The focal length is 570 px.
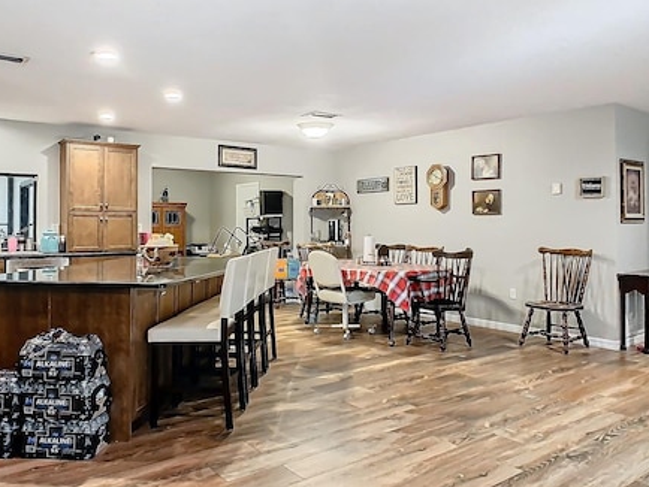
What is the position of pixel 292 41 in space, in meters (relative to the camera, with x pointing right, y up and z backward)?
(-0.20, 1.28, -3.59)

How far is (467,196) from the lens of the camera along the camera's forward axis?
22.5ft

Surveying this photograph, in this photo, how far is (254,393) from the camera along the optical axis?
3947 millimetres

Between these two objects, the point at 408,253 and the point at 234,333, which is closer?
the point at 234,333

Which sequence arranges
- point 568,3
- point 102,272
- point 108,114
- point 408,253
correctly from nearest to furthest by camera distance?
point 568,3
point 102,272
point 108,114
point 408,253

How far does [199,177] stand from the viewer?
39.5 feet

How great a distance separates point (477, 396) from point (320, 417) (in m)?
1.15

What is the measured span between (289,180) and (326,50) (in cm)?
616

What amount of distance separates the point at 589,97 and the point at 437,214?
2434 millimetres

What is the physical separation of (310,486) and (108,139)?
5.06 m

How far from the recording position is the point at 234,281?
3.24 m

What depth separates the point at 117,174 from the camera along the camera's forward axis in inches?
252

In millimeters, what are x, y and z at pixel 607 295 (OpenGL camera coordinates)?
(2740, -498, -5601)

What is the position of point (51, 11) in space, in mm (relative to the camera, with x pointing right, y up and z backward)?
(-1464, 1247, -3038)

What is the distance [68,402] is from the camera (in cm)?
285

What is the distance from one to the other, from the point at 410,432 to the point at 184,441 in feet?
4.07

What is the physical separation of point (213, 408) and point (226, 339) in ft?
2.32

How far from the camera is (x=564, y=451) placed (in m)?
2.96

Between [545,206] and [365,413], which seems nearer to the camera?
[365,413]

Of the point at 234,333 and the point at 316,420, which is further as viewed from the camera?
the point at 234,333

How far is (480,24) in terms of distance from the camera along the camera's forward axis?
10.9ft

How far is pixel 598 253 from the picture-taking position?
5.63 metres

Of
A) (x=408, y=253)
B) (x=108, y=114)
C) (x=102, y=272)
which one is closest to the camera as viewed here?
(x=102, y=272)
